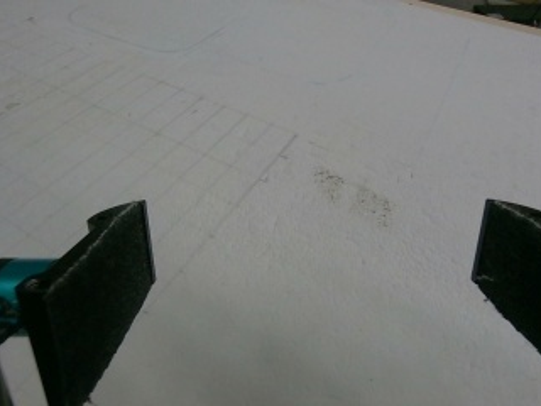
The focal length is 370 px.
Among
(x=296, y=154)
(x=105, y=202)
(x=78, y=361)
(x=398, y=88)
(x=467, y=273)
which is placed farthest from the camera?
(x=398, y=88)

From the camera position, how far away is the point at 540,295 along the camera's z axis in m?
0.075

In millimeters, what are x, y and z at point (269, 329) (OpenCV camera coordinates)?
(0, 54, 157)

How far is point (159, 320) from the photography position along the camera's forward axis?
158 millimetres

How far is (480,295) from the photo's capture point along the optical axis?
0.169 metres

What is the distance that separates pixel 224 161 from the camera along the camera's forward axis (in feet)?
0.733

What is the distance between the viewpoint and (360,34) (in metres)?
0.339

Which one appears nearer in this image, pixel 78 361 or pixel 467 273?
pixel 78 361

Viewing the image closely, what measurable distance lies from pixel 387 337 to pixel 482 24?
353 mm

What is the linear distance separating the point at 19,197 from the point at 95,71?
131 mm

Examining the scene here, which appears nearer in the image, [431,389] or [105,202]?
[431,389]

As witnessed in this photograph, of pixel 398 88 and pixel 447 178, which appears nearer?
pixel 447 178

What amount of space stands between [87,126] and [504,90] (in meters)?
0.310

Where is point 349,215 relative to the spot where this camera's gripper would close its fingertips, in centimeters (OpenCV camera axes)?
(3.3, 0.0, 8.6)

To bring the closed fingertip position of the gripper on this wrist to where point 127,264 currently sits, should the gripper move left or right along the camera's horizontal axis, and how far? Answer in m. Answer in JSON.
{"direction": "left", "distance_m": 0.043}

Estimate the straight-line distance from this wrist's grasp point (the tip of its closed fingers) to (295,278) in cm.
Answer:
6.8

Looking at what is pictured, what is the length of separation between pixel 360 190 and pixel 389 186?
0.018m

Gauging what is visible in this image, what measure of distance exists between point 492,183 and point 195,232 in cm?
17.6

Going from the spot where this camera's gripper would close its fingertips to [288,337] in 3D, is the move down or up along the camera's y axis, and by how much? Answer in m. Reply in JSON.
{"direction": "down", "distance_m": 0.050}

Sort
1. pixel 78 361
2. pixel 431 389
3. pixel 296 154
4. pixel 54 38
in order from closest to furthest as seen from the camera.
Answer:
pixel 78 361 < pixel 431 389 < pixel 296 154 < pixel 54 38

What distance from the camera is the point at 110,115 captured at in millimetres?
250

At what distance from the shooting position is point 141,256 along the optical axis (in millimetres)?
93

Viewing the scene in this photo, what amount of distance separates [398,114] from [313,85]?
2.63 inches

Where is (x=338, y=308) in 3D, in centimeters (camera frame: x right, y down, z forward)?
(3.1, 4.7, 16.4)

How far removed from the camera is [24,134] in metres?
0.236

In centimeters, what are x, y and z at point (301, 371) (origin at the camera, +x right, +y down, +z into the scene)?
(1.3, 6.7, 14.6)

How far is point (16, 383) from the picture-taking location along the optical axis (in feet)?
0.460
